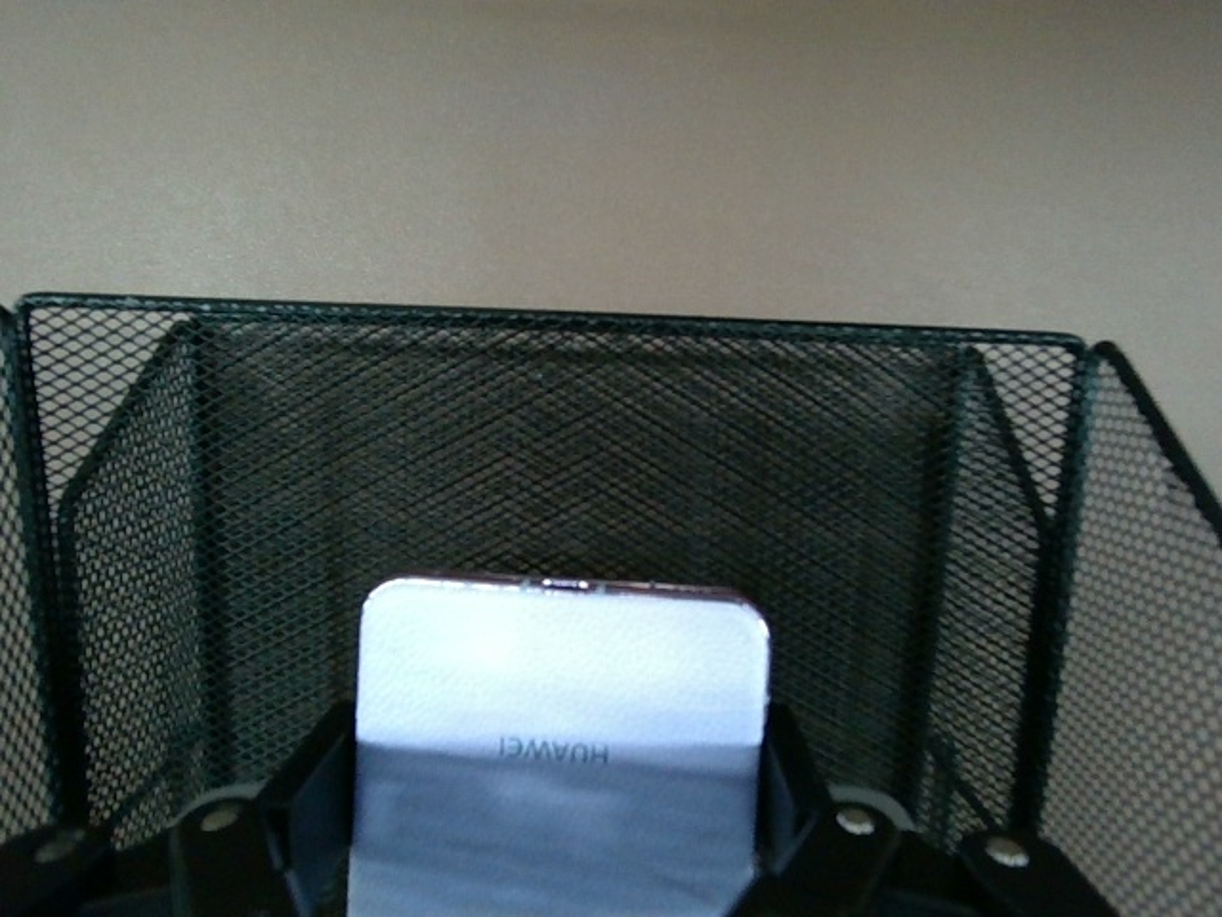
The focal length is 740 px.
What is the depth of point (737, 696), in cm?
13.2
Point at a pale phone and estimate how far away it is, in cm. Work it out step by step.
Pixel: (562, 730)
Opposite edges: (358, 744), (759, 759)
Size in the image = √((759 − 358)² + (759 − 744)²) = 401 px
Real size ≈ 7.2 cm
Distance from the camera = focal length × real size / size in the image = 740 × 7.2 / 401 = 13.3 cm
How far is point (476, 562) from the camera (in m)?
0.240
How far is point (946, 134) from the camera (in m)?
0.230
